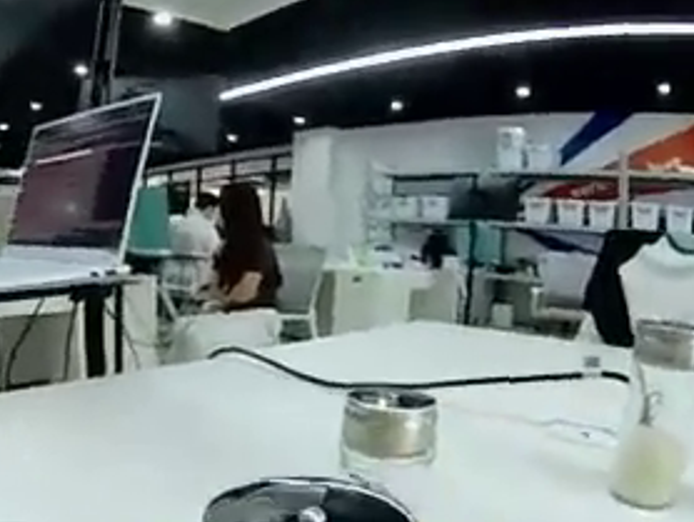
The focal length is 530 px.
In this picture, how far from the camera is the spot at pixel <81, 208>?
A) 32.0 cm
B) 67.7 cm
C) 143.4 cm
B

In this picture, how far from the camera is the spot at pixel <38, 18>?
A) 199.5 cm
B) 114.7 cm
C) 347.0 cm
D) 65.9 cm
D

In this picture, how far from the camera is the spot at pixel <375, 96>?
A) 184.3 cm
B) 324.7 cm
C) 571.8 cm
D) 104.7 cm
C

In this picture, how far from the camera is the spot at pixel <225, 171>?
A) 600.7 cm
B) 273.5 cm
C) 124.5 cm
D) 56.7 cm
A

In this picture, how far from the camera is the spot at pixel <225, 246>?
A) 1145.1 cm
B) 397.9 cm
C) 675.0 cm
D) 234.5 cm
D

